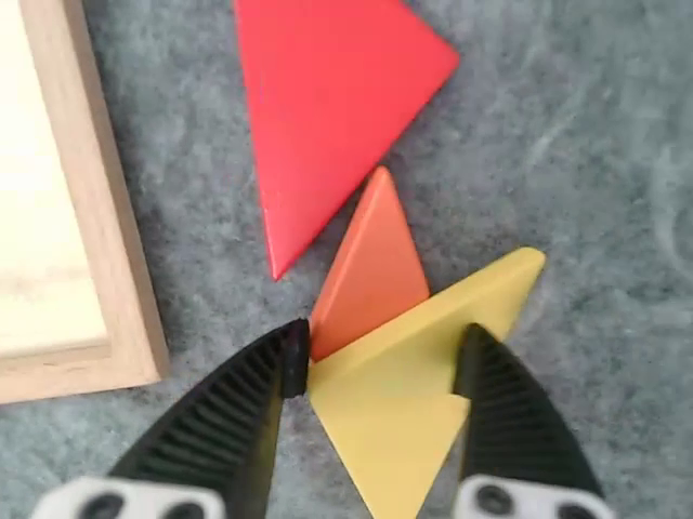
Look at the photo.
true distance pixel (35, 304) to pixel (138, 371) (mm): 34
dist pixel (605, 81) to pixel (465, 98) (mm): 33
estimated depth of pixel (605, 81) (mm): 117
pixel (388, 196) distance from lens (mm): 117
depth reading for pixel (457, 133) (mm): 121
real distance pixel (388, 196) to pixel (554, 169) (mm): 43
